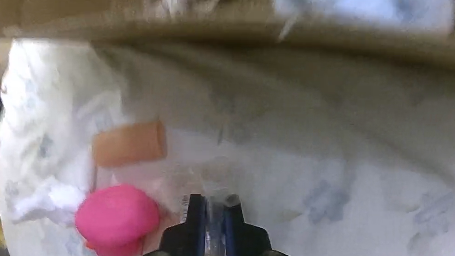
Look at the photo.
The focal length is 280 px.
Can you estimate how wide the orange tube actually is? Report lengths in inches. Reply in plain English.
The real width of the orange tube is roughly 1.0 inches.
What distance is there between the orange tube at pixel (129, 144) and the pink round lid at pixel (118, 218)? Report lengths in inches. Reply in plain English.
In the real scene, the orange tube and the pink round lid are separated by 1.8 inches, point to point.
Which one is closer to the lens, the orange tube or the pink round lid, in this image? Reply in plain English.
In the depth comparison of the orange tube and the pink round lid, the closer one is the pink round lid.
